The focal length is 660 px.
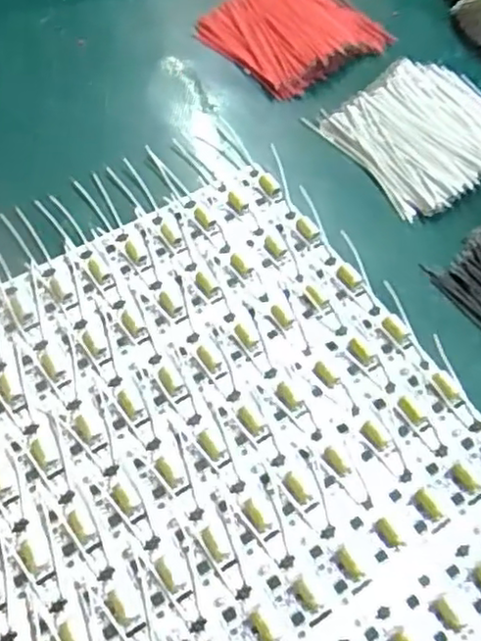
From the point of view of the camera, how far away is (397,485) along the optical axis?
0.325 meters

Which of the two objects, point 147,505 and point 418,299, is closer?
point 147,505

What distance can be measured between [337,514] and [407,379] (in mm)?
77

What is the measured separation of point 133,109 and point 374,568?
29.9cm

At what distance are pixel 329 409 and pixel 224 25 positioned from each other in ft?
0.862

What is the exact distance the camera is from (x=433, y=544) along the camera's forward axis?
12.44 inches

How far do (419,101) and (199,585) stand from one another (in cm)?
29.5

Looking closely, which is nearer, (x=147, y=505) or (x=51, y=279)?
(x=147, y=505)

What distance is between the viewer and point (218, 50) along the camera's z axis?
1.409 feet

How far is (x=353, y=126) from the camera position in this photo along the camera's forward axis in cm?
40.5

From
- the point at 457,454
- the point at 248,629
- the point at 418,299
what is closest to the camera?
the point at 248,629

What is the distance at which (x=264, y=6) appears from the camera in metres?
0.434

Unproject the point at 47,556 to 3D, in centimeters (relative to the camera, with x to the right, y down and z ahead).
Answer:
(-8.3, 9.8, 28.6)

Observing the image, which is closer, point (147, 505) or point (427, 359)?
point (147, 505)

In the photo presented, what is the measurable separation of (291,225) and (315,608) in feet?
0.615

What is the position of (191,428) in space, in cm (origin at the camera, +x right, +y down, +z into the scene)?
(-2.5, 4.9, 31.9)

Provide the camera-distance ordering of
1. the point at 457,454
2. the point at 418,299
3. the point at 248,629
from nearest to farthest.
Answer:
1. the point at 248,629
2. the point at 457,454
3. the point at 418,299

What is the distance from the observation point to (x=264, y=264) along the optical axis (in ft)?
1.197

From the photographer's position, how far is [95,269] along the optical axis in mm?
347

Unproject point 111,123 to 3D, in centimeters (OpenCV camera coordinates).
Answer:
(-8.7, -13.3, 42.7)

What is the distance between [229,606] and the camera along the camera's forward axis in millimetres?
292

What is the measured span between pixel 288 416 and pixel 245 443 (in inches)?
0.98

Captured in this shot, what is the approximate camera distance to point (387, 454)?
33.0 cm
